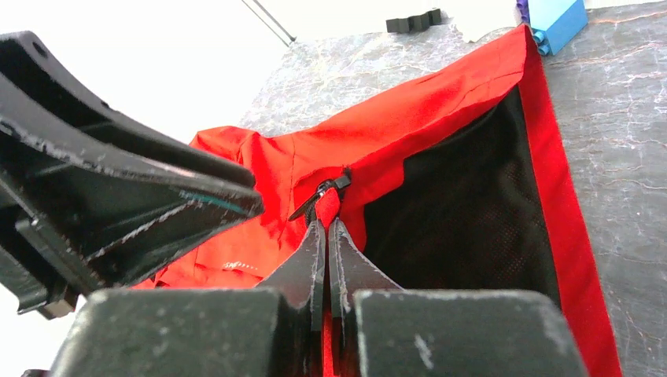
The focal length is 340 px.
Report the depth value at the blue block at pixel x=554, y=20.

About 28.8 centimeters.

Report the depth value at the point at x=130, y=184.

About 14.3 centimeters.

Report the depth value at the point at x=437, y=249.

About 29.1 centimeters.

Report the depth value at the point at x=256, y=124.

About 68.0 centimeters.

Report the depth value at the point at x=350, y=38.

About 58.8 centimeters.

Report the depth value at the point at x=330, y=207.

About 14.3 centimeters.

